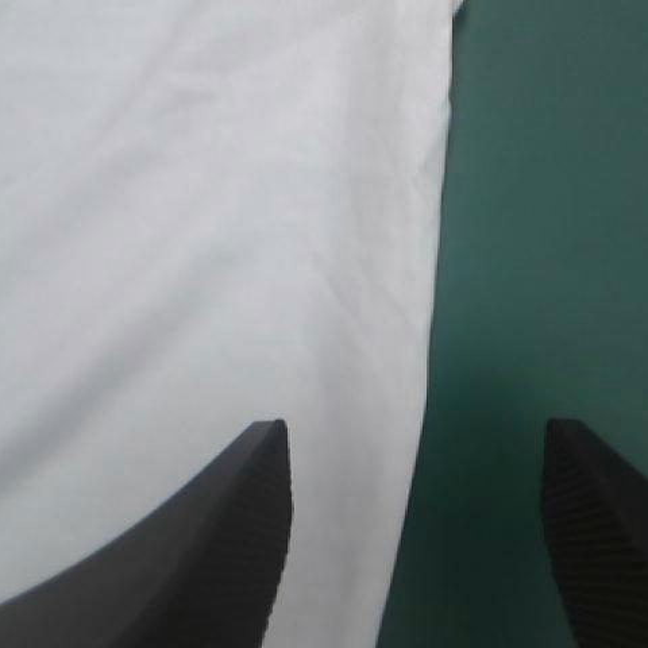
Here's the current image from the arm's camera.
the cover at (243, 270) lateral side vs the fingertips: left
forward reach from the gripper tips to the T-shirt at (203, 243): 0.08 meters
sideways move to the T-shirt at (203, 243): 0.06 meters to the left
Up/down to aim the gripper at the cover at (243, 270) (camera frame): up
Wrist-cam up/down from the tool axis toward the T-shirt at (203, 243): up
